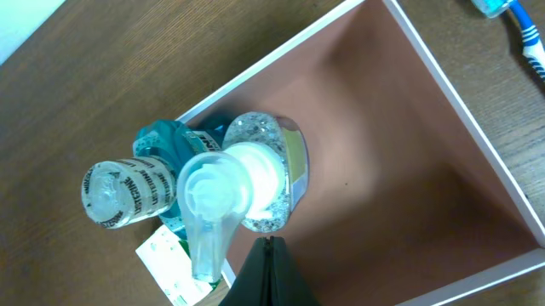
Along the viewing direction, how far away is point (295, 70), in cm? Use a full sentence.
The range from the camera to point (295, 70) is 24.6 cm.
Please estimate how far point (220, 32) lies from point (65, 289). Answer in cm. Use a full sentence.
The actual distance between point (220, 32) and point (65, 289) is close to 39.4 cm.
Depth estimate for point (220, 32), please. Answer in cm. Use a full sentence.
From the viewpoint of this photo, point (220, 32) is 29.4 cm away.
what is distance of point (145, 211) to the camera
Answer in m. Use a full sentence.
The depth of point (145, 211) is 0.130 m.
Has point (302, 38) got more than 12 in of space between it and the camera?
Nope.
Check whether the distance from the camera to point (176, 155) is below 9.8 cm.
Nope.
